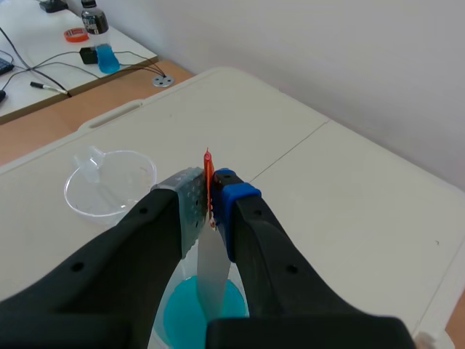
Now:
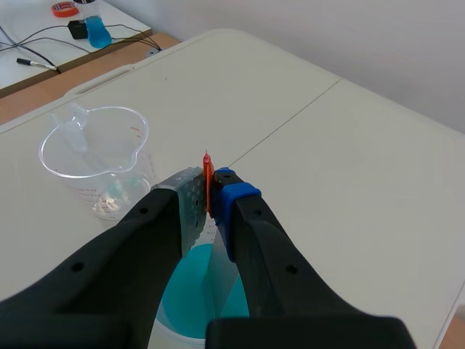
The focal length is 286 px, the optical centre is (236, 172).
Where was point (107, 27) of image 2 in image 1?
[115, 53]
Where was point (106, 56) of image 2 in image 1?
[114, 81]
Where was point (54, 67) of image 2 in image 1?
[65, 91]
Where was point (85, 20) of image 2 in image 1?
[96, 48]
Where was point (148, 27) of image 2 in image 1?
[154, 54]
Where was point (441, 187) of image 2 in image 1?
[411, 224]
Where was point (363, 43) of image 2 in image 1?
[351, 84]
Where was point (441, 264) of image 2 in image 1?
[406, 295]
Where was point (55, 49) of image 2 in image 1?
[66, 74]
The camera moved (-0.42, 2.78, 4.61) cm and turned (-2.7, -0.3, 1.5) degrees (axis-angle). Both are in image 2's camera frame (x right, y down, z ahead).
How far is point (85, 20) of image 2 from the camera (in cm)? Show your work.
In image 1: (96, 48)
Lens distortion: small
With the camera's turn undone = (96, 48) rotated by (2.7, 0.3, -1.5) degrees = (91, 36)
Parallax in y = 36 - 20 = 16 px
Pixels from centre = 36 - 172 = -136 px
Depth = (focal length * move down - pixels from centre * move ahead) / parallax = (286 * 2.78 - (-136) * 4.61) / 16 = (795.08 - (-626.96)) / 16 = 1422.04 / 16 = 88.9 cm
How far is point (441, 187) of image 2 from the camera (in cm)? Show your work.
In image 1: (411, 224)
Lens distortion: small
With the camera's turn undone = (411, 224) rotated by (2.7, 0.3, -1.5) degrees = (413, 206)
Parallax in x = 413 - 441 = -28 px
Pixels from centre = 413 - 236 = 177 px
Depth = (focal length * move right - pixels from centre * move ahead) / parallax = (286 * (-0.42) - 177 * 4.61) / (-28) = (-120.12 - 815.97) / (-28) = -936.09 / (-28) = 33.4 cm
